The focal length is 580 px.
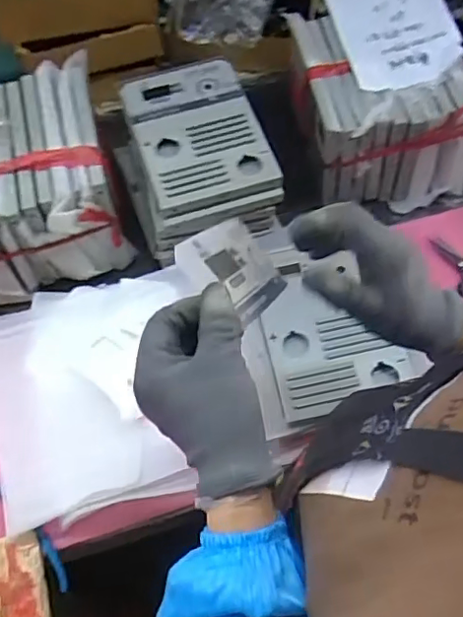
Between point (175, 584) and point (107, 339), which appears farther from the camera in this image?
point (107, 339)

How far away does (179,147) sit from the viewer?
0.720 metres

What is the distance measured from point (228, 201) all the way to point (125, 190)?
183 millimetres

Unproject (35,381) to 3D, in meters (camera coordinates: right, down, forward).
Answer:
(-0.229, 0.086, 0.668)

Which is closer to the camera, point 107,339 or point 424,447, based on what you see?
point 424,447

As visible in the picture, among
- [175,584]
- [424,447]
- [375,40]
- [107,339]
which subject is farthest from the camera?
[375,40]

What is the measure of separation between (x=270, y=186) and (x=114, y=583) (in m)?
0.650

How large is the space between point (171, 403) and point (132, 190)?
52.4 centimetres

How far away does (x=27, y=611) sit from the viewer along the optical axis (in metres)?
0.584

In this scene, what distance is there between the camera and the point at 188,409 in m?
0.358

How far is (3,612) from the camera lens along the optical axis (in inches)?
22.95

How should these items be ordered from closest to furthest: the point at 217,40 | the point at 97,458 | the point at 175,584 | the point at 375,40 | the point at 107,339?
1. the point at 175,584
2. the point at 97,458
3. the point at 107,339
4. the point at 375,40
5. the point at 217,40

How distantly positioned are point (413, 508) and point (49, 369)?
51.8cm

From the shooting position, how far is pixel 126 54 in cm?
90.5

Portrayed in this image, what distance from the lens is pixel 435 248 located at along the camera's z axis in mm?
821

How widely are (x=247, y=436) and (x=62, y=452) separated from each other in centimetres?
35.1

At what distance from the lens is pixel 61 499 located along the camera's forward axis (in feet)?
1.996

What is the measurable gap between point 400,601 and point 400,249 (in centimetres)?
29.5

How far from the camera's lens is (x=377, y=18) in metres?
0.798

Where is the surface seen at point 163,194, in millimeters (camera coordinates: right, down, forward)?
(-81, -134, 685)

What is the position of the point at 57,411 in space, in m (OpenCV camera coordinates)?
(-0.199, 0.118, 0.654)

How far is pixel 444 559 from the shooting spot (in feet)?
0.655
